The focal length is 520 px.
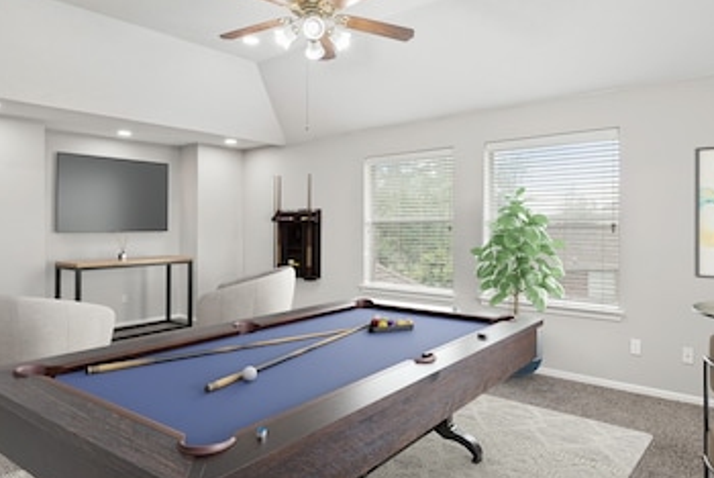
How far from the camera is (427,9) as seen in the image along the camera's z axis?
4.08m

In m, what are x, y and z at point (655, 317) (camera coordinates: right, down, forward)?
(2.36, 0.61, 4.08)

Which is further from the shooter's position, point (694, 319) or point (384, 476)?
point (694, 319)

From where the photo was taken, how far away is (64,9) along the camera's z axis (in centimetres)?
411

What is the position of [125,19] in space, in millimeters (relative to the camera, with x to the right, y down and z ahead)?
(-1972, -1880, 4384)

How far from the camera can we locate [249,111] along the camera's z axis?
19.8 feet

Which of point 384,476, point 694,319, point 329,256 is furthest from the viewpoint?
point 329,256

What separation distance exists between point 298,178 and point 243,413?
530 centimetres

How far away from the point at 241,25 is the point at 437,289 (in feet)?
10.5

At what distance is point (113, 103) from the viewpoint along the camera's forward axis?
4867 mm

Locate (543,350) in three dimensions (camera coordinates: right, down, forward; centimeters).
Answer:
(168, 99, 467)

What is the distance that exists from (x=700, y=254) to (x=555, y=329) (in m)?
1.31

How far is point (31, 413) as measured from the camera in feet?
4.78

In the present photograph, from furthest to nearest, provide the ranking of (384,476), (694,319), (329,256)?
(329,256) → (694,319) → (384,476)

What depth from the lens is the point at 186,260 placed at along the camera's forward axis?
6356 millimetres

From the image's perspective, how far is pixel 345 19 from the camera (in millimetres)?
2901

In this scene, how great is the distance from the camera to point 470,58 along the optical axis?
4401 mm

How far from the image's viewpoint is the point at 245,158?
24.0 feet

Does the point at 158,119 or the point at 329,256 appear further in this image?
the point at 329,256

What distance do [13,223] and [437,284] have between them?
14.4 feet

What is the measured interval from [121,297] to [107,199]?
4.07 ft

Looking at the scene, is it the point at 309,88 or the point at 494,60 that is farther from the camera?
the point at 309,88

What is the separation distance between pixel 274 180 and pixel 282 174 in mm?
153
